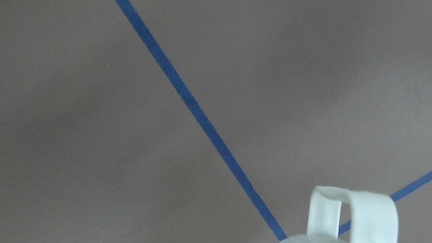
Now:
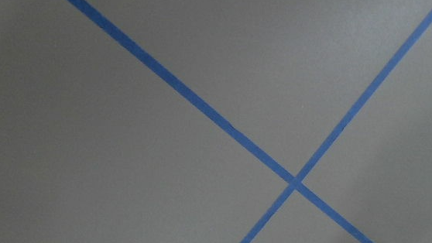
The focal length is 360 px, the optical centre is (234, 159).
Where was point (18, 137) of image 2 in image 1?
[44, 135]
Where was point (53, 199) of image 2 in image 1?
[59, 202]
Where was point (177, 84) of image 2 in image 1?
[212, 132]
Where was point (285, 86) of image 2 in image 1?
[317, 164]
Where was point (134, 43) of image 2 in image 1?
[183, 81]
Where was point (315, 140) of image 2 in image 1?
hidden
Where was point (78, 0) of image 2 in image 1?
[142, 26]
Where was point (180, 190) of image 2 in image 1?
[181, 231]
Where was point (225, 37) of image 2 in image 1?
[273, 101]
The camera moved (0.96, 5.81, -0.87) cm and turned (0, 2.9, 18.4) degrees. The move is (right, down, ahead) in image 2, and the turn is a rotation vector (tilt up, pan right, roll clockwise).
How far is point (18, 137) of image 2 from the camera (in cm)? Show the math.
Same point in image 1: (44, 135)
Lens distortion: small
Corrected for the turn = (44, 135) rotated by (0, -2.9, -18.4) degrees = (23, 200)
Parallax in y = 200 - 137 = 63 px
Pixels from centre = 200 - 159 = 41 px
Depth = (focal length * move down - pixels from centre * move ahead) / parallax = (360 * 5.81 - 41 * (-0.87)) / 63 = (2091.6 - (-35.67)) / 63 = 2127.27 / 63 = 33.8 cm
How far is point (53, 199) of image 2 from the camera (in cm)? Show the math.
Same point in image 1: (59, 202)
Lens distortion: small
Corrected for the turn = (59, 202) rotated by (0, -2.9, -18.4) degrees = (60, 260)
Parallax in y = 260 - 199 = 61 px
Pixels from centre = 260 - 159 = 101 px
Depth = (focal length * move down - pixels from centre * move ahead) / parallax = (360 * 5.81 - 101 * (-0.87)) / 61 = (2091.6 - (-87.87)) / 61 = 2179.47 / 61 = 35.7 cm
